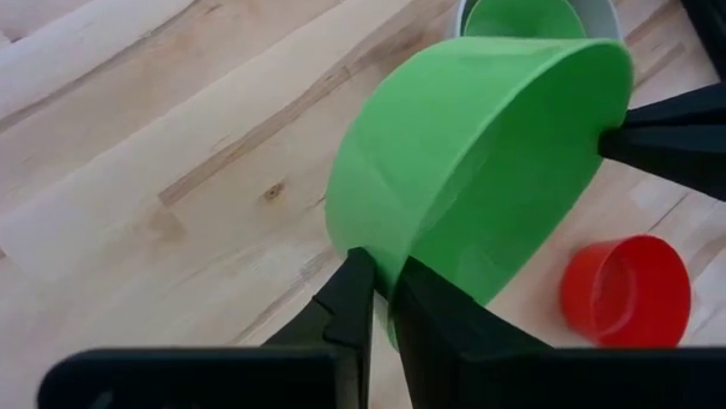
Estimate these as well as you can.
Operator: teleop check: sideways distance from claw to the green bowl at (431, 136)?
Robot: The left/right displacement of the green bowl at (431, 136) relative to the tool tip is 1.1 centimeters to the right.
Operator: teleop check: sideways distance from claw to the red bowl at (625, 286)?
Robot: The left/right displacement of the red bowl at (625, 286) relative to the tool tip is 27.7 centimeters to the right.
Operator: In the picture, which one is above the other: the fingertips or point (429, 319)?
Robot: The fingertips appear above point (429, 319) in the picture.
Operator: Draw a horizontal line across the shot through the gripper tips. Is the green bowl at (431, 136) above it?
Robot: Yes.
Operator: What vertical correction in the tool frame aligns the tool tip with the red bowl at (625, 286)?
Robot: In the gripper's own frame, the vertical correction needed to align with the red bowl at (625, 286) is 16.2 centimeters down.
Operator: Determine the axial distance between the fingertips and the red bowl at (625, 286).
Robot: Ignoring sideways offset, the red bowl at (625, 286) is ahead of the fingertips along the tool axis by 24.6 centimeters.
